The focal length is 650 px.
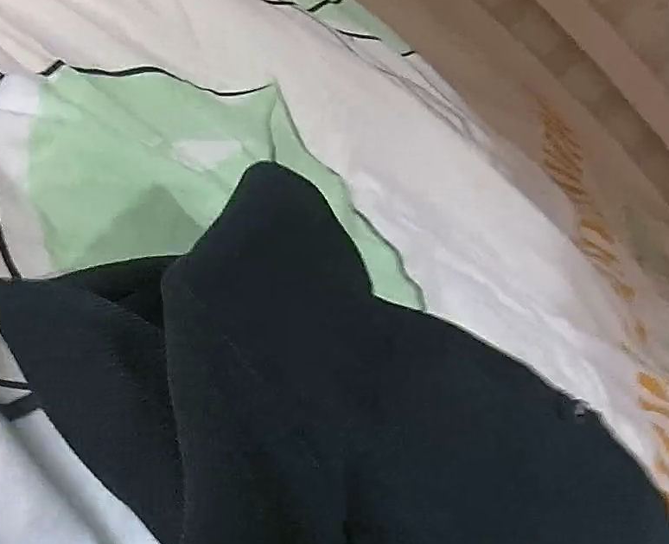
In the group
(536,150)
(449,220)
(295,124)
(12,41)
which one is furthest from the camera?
(536,150)

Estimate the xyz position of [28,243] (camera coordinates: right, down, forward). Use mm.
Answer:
(-96, -12, 188)

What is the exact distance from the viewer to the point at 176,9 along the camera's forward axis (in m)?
0.356

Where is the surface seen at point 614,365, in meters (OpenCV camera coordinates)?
(0.231, 0.068, 0.491)

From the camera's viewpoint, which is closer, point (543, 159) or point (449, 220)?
point (449, 220)

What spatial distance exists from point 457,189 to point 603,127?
2.426 ft

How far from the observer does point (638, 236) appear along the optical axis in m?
0.932

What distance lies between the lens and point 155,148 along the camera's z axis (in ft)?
0.857

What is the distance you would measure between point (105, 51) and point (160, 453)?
0.246m

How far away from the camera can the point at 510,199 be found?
0.514 m

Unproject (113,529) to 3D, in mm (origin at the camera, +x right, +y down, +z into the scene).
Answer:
(-54, 62, 142)

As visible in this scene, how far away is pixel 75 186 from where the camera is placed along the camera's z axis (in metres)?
0.215

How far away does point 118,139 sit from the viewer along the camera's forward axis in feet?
0.800

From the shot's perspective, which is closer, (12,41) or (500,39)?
(12,41)

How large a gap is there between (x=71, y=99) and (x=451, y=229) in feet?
0.901

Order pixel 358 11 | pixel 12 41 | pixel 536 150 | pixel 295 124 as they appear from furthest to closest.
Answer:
pixel 536 150 > pixel 358 11 > pixel 295 124 > pixel 12 41

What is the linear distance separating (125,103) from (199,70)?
72mm

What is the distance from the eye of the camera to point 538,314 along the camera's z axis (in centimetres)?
45.7

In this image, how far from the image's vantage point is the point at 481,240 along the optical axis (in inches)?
18.47

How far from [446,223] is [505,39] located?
65.1cm

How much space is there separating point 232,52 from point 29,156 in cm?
19.2

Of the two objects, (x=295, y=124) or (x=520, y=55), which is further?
(x=520, y=55)

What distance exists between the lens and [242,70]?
1.221 feet
